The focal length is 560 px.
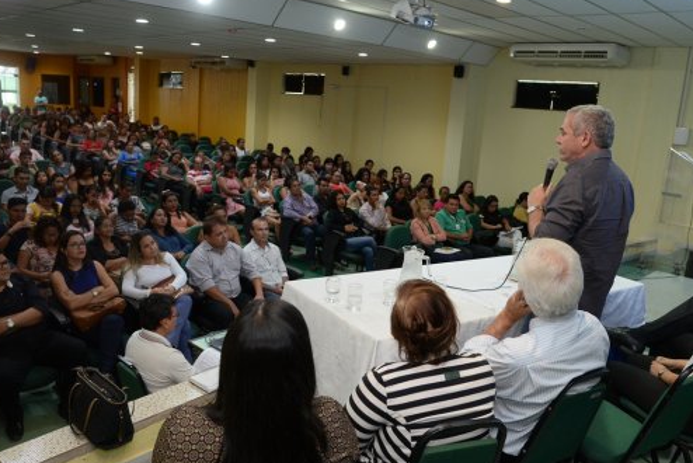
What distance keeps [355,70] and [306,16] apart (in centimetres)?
579

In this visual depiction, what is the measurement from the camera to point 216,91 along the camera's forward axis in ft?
54.2

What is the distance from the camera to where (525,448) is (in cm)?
200

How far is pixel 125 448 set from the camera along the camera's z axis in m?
2.35

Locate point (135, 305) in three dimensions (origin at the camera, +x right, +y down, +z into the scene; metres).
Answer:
(-1.48, 0.52, 3.95)

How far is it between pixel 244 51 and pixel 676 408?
10.6 meters

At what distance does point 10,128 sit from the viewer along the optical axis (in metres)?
16.0

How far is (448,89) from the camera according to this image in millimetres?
10804

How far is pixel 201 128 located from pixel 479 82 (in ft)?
32.4

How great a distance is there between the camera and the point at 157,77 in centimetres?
1890

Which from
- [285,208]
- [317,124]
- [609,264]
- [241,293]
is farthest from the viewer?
[317,124]

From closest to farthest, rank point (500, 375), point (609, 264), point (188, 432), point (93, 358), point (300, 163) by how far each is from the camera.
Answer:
point (188, 432)
point (500, 375)
point (609, 264)
point (93, 358)
point (300, 163)

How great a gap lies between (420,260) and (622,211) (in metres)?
1.01

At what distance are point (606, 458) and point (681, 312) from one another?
5.19ft

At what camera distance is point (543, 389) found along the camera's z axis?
6.34 feet

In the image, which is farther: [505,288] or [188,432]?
[505,288]

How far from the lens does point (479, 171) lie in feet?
34.9

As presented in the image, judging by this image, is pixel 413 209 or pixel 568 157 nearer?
pixel 568 157

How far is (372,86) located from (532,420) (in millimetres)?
10970

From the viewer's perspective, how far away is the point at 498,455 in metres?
1.64

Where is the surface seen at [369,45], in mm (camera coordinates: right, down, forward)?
(347, -2771, 8375)

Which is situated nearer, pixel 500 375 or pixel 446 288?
pixel 500 375

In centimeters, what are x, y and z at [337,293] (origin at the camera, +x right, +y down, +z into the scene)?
(-4, 30, 265)
